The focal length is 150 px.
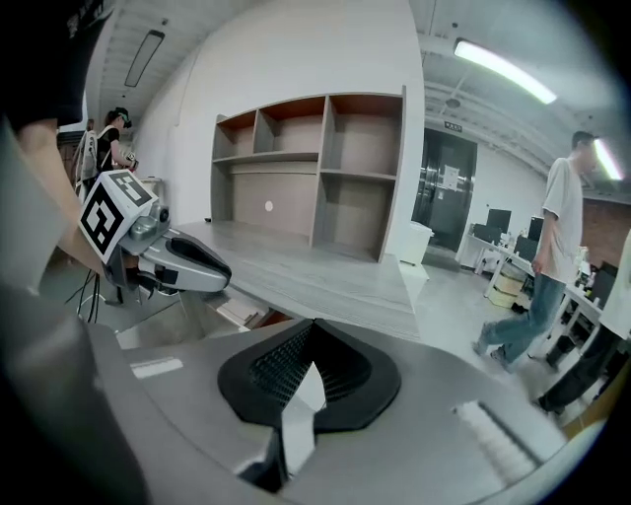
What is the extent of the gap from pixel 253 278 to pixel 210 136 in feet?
3.68

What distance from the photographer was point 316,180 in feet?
1.58

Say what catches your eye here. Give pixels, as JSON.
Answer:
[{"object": "drawer", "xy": [246, 314]}]

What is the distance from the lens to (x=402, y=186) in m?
0.50

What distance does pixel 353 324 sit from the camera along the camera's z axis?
0.741 ft

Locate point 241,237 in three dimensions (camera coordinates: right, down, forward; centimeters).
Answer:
(-30.9, -4.3, 57.2)

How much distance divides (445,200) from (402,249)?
3.15 m

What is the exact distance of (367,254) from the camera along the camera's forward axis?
54.7 cm

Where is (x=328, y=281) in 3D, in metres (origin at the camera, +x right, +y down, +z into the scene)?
(0.030, 0.080, 0.344)

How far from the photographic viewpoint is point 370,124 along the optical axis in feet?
1.53

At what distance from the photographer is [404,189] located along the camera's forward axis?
499 millimetres

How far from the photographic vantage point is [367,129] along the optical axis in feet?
1.56

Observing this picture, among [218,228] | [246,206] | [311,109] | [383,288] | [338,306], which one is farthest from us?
[246,206]

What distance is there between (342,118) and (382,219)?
1.467ft

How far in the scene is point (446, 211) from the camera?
250.7 cm

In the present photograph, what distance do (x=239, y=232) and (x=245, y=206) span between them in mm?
234

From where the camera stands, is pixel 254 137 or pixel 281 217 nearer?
pixel 254 137

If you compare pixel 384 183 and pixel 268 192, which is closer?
pixel 384 183
